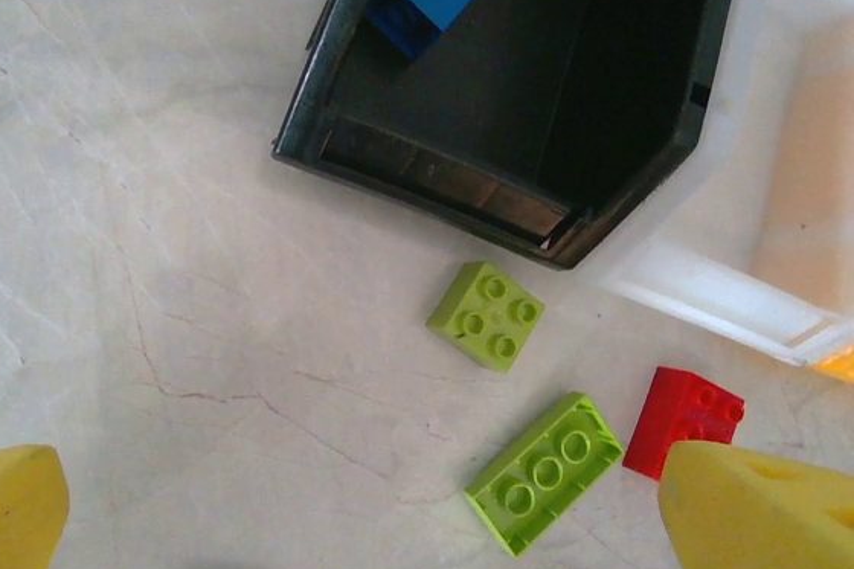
(1) When the red lego seen at (687, 408) and the green lego seen at (543, 472) are slid together sideways, which edge of the green lego seen at (543, 472) makes contact, left or right?
Solution: right
(2) Which of the green lego seen at (543, 472) or the red lego seen at (687, 408) would come nearer the other if slid rightward in the camera's view?
Solution: the green lego
